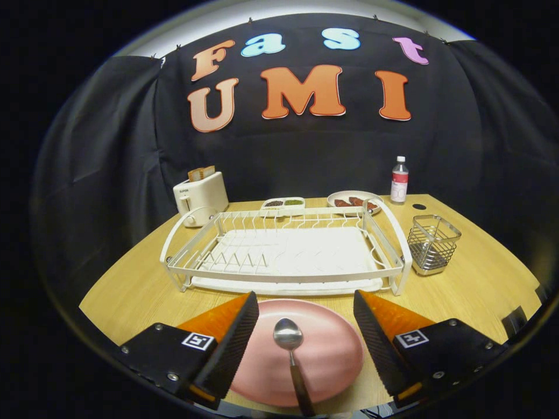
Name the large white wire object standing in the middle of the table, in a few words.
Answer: a dish drying rack
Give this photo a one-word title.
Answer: Kitchenware
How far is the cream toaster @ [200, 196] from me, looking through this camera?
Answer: around 550 millimetres
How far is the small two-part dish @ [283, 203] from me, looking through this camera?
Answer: around 666 millimetres
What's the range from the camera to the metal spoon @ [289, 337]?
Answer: around 177 millimetres
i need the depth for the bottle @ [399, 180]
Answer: around 533 millimetres
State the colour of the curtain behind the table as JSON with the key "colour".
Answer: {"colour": "black"}
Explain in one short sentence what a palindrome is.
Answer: A palindrome is a word or phrase that reads the same forwards and backwards.
